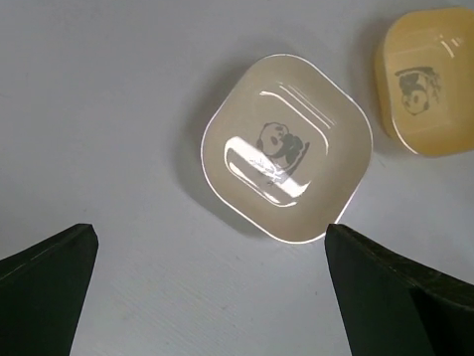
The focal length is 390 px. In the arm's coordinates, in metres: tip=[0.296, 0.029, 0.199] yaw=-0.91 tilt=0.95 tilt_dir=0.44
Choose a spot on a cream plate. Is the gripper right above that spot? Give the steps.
Cream plate: at (288, 147)
Spot straight below the gripper: (154, 215)
Offset right in the picture ≈ 0.122 m
Offset up in the picture ≈ 0.059 m
Picture right, in the arm's axes = (cos(yaw), sin(yaw)) = (cos(-0.91), sin(-0.91)) = (0.614, -0.790)
Picture up, in the arm's axes = (-sin(yaw), cos(yaw)) = (0.790, 0.614)
Move = offset right * picture right + offset up * picture up = 0.122 * (0.614, -0.790) + 0.059 * (0.790, 0.614) = (0.122, -0.060) m
Goal = tip + move = (0.296, 0.029) + (0.122, -0.060) = (0.418, -0.031) m
Distance to move = sqrt(0.122^2 + (-0.060)^2) = 0.136 m
Lined up (within 0.02 m)? 0.136 >= 0.02, so no
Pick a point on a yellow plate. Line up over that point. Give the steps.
Yellow plate: at (440, 80)
Spot straight below the gripper: (154, 215)
Offset right in the picture ≈ 0.299 m
Offset up in the picture ≈ 0.136 m
Picture right, in the arm's axes = (cos(yaw), sin(yaw)) = (cos(-0.91), sin(-0.91)) = (0.614, -0.790)
Picture up, in the arm's axes = (-sin(yaw), cos(yaw)) = (0.790, 0.614)
Move = offset right * picture right + offset up * picture up = 0.299 * (0.614, -0.790) + 0.136 * (0.790, 0.614) = (0.291, -0.153) m
Goal = tip + move = (0.296, 0.029) + (0.291, -0.153) = (0.587, -0.124) m
Distance to move = sqrt(0.291^2 + (-0.153)^2) = 0.329 m
Lined up already (within 0.02 m)? 0.329 >= 0.02, so no
